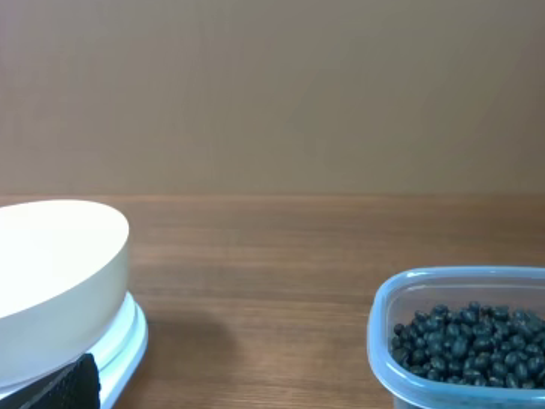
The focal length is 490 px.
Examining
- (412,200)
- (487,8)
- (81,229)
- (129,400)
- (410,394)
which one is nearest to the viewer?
(410,394)

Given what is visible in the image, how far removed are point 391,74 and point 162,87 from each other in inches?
11.01

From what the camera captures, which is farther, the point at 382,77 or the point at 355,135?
the point at 355,135

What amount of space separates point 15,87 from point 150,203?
8.74 inches

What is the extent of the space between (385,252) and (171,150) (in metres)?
0.320

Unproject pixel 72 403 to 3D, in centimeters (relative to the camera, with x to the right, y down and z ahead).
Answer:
(-3.5, 3.5, 8.9)

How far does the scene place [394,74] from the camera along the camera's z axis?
0.548 metres

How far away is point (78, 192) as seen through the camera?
716 mm

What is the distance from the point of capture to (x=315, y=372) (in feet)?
1.151

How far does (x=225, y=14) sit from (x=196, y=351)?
374 mm

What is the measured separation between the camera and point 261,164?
636mm

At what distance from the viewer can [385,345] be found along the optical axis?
0.266 m

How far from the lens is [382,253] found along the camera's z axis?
1.606ft

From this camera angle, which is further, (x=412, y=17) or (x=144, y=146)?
(x=144, y=146)

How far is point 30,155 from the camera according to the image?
0.705 metres

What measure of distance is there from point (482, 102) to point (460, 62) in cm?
5.5

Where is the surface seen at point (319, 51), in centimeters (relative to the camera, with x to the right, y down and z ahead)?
(5.6, -17.5, 55.7)

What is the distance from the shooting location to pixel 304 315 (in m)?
0.413

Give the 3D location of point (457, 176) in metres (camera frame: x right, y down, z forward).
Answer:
(0.232, -0.036, 0.584)

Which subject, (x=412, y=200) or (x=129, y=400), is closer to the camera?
(x=129, y=400)

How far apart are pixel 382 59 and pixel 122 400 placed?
0.426 m

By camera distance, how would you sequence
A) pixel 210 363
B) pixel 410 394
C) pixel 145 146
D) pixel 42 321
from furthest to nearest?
pixel 145 146, pixel 210 363, pixel 42 321, pixel 410 394

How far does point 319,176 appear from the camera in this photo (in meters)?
0.625
